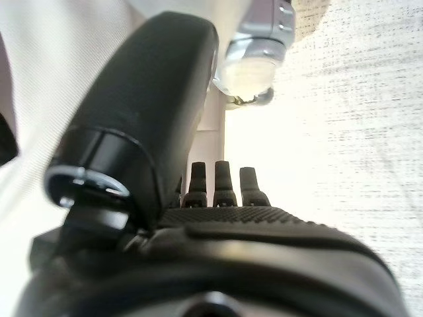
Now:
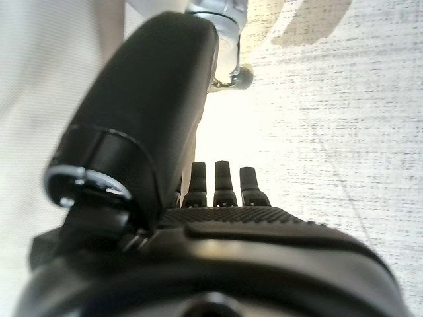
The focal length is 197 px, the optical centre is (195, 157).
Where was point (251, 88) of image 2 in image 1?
[272, 104]
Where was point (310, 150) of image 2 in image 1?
[338, 162]
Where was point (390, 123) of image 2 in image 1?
[420, 129]
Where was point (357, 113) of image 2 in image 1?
[386, 122]
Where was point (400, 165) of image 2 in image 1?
out of view
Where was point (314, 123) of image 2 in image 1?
[342, 135]
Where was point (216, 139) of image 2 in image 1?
[239, 156]
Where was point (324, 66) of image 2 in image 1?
[347, 77]
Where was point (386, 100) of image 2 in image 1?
[414, 106]
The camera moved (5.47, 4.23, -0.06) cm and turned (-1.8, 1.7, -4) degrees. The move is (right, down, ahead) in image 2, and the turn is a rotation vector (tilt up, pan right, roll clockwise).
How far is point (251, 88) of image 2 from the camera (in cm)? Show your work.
In image 1: (272, 104)
Lens distortion: small
With the camera's turn undone = (272, 104) rotated by (1.8, -1.7, 4) degrees = (270, 103)
Shift in x = 270 − 251 = 19 px
Pixels from centre = 270 − 195 = 75 px
Depth = (focal length × move right − pixels from centre × move ahead) / shift = (197 × 5.47 − 75 × (-0.06)) / 19 = (1077.59 − (-4.5)) / 19 = 1082.09 / 19 = 57.0 cm
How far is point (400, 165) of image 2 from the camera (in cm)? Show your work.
In image 1: out of view, so can't triangulate
Depth ≈ 50.0 cm
